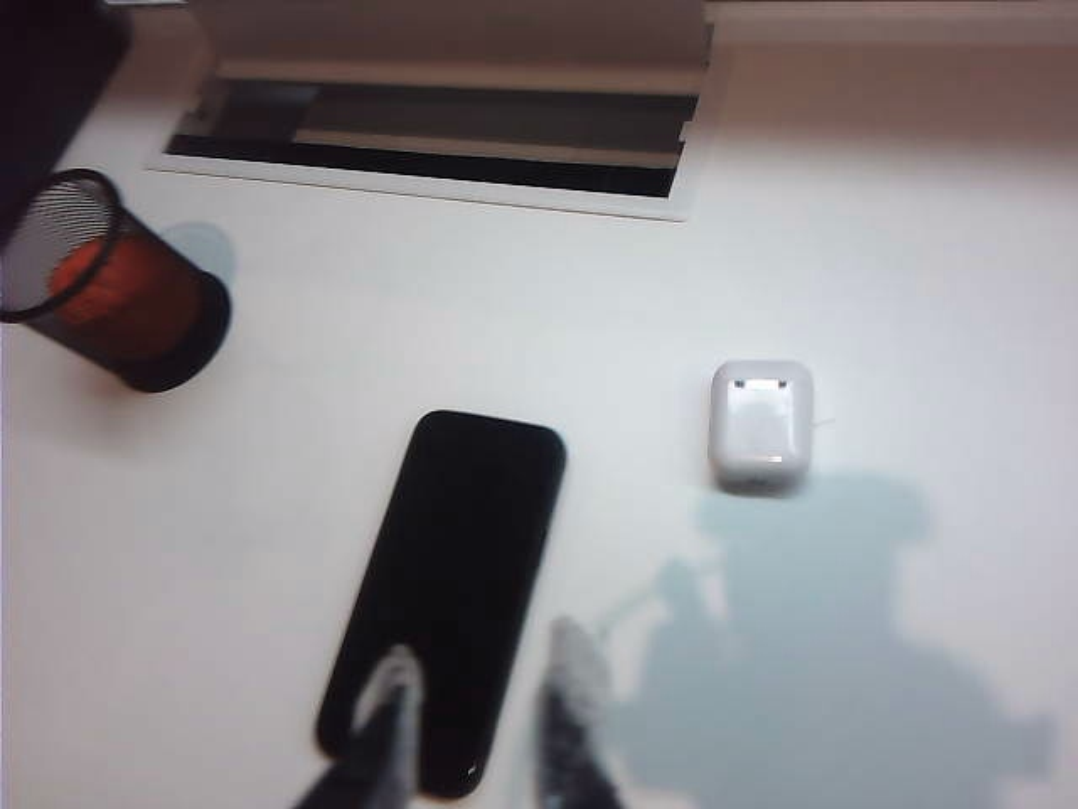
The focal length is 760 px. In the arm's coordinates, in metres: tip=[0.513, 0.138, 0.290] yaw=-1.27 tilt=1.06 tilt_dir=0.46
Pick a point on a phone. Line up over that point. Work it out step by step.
Phone: at (458, 548)
Where the gripper would land: (693, 778)
Error right in the picture ≈ -0.100 m
Error up in the picture ≈ 0.093 m
Picture right, in the arm's axes = (cos(yaw), sin(yaw)) = (cos(-1.27), sin(-1.27)) = (0.296, -0.955)
Picture up, in the arm's axes = (-sin(yaw), cos(yaw)) = (0.955, 0.296)
Move = error right * picture right + error up * picture up = -0.100 * (0.296, -0.955) + 0.093 * (0.955, 0.296) = (0.059, 0.123) m
Goal = tip + move = (0.513, 0.138) + (0.059, 0.123) = (0.572, 0.261) m
Distance to move = sqrt(0.059^2 + 0.123^2) = 0.136 m
Lined up already (within 0.02 m)? 0.136 >= 0.02, so no
